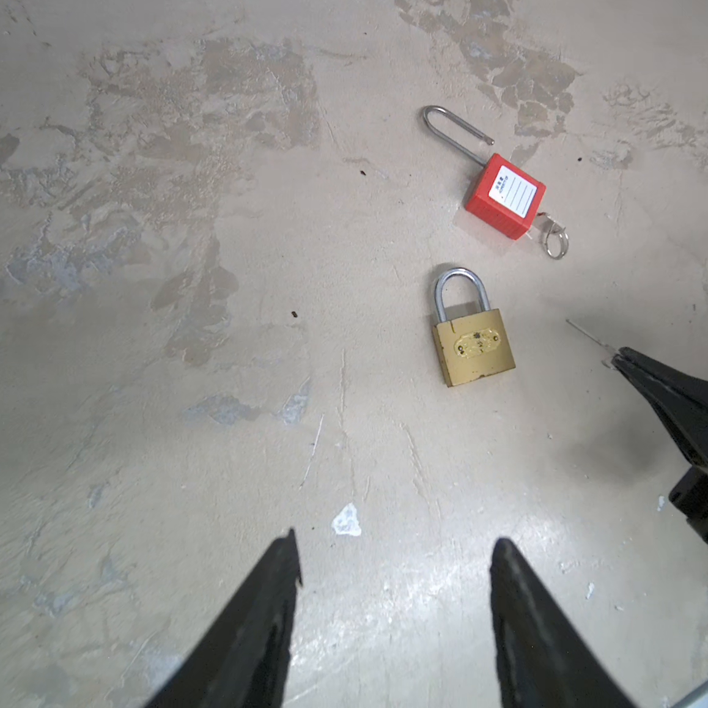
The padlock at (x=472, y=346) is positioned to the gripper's right.
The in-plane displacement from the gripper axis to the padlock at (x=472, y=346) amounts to 5 cm to the right and 4 cm down.
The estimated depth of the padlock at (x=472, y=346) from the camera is 26 cm.
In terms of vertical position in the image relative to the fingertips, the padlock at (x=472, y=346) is further up.
